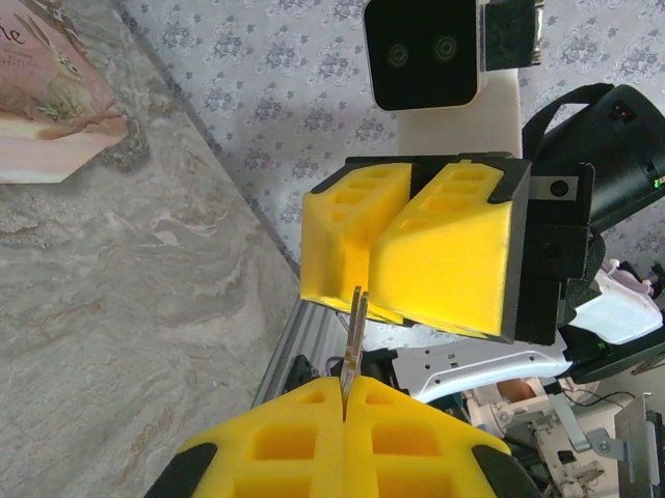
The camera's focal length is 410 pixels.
- What's the camera depth reading for the key at (354, 332)?
- The key at (354, 332) sits about 9.0 centimeters away.
- alignment move for the key at (354, 332)?
- Approximately 0.2 centimeters to the right and 1.7 centimeters up.
